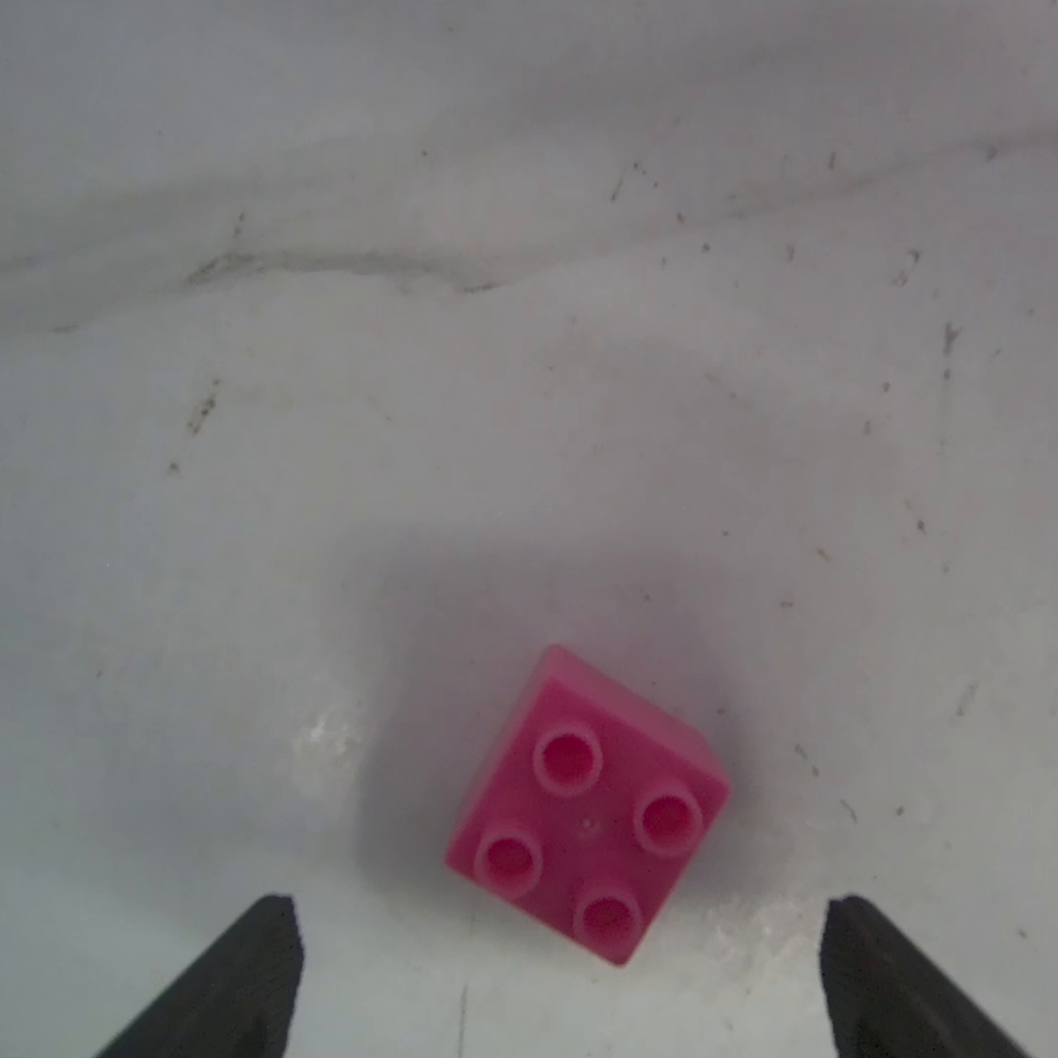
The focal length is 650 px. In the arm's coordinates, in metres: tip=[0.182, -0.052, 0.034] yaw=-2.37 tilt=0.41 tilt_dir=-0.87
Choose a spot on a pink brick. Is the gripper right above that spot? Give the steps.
Pink brick: at (586, 806)
Spot straight below the gripper: (571, 935)
Gap right in the image ≈ 0.003 m
Gap up in the image ≈ 0.018 m
Image right, in the arm's axes = (cos(yaw), sin(yaw)) = (cos(-2.37), sin(-2.37)) = (-0.717, -0.697)
Image up, in the arm's axes = (-sin(yaw), cos(yaw)) = (0.697, -0.717)
Move = gap right * image right + gap up * image up = 0.003 * (-0.717, -0.697) + 0.018 * (0.697, -0.717) = (0.010, -0.015) m
Goal = tip + move = (0.182, -0.052) + (0.010, -0.015) = (0.192, -0.067) m
Length of the move = sqrt(0.010^2 + (-0.015)^2) = 0.018 m
Lined up (within 0.02 m)? 0.018 < 0.02, so yes
